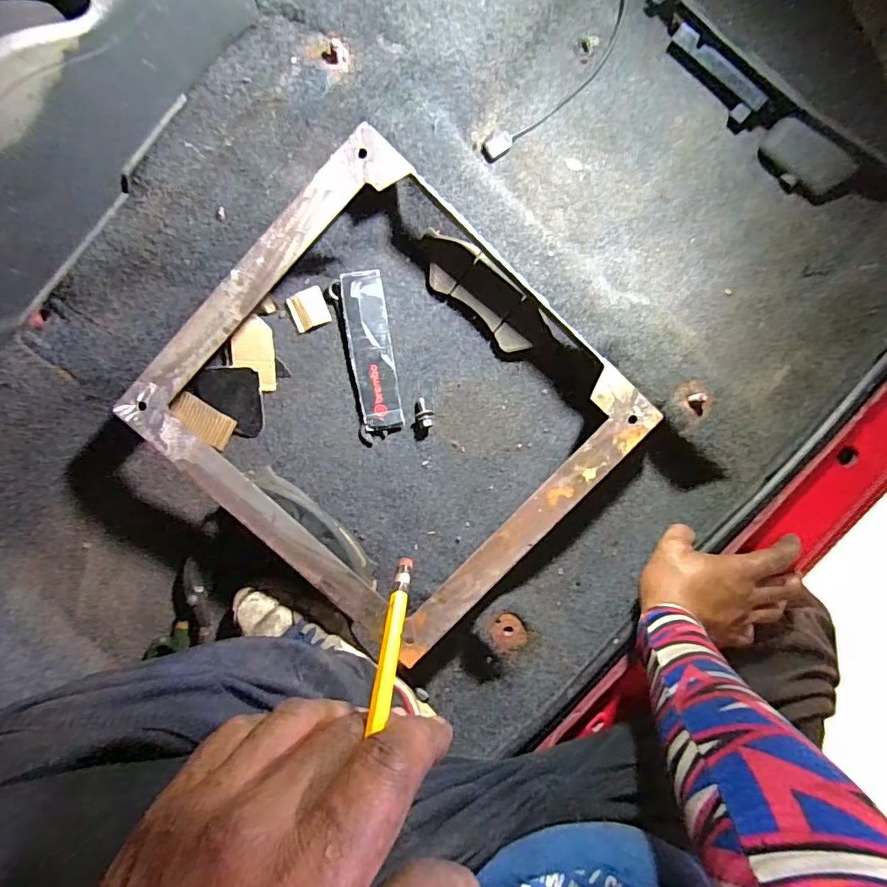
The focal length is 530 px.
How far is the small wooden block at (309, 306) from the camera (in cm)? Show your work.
Edges: (300, 290), (315, 328)
Actual span ≈ 4.4 cm
Apparent span = √((315 − 300)² + (328 − 290)²) = 41 px
Depth = focal length × actual span ÷ apparent span = 530 × 4.4 ÷ 41 = 56.9 cm
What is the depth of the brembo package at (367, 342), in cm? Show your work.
Edges: (357, 272), (384, 434)
Actual span ≈ 17.8 cm
Apparent span = √((384 − 357)² + (434 − 272)²) = 164 px
Depth = focal length × actual span ÷ apparent span = 530 × 17.8 ÷ 164 = 57.5 cm
